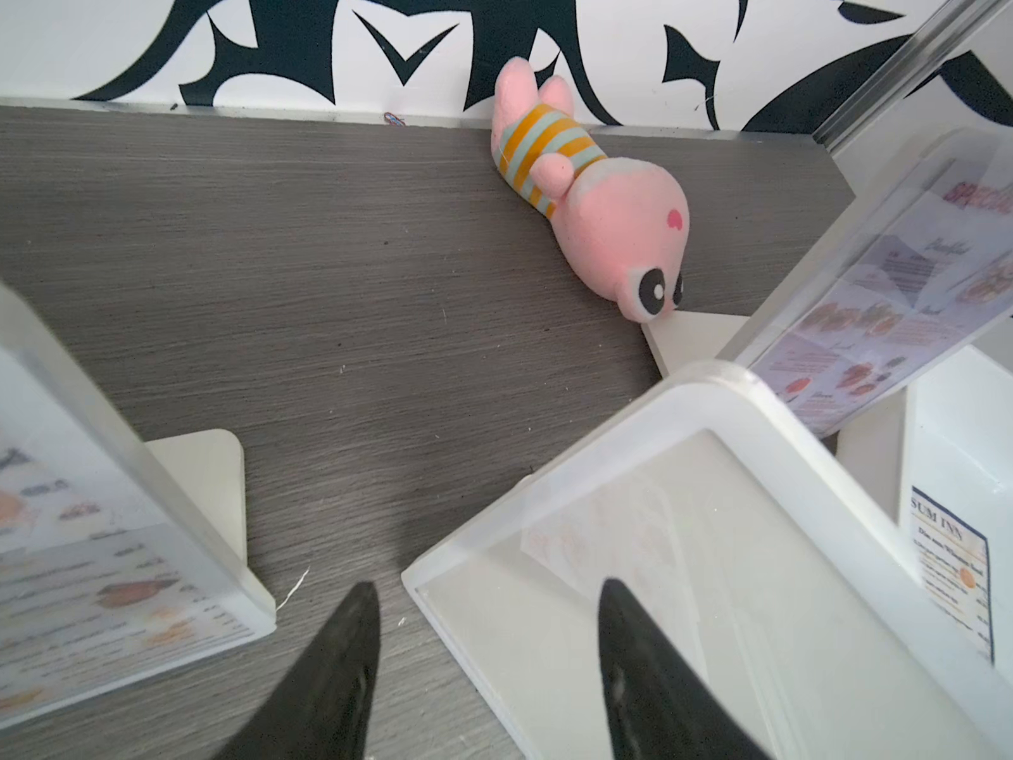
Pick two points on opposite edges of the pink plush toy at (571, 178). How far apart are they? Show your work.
Actual size ≈ 18.5 cm
Edges: (494, 110), (678, 274)
Size in the image = √((678 - 494)² + (274 - 110)²) = 246 px
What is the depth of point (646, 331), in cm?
35.0
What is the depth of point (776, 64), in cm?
48.7
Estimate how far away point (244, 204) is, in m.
0.31
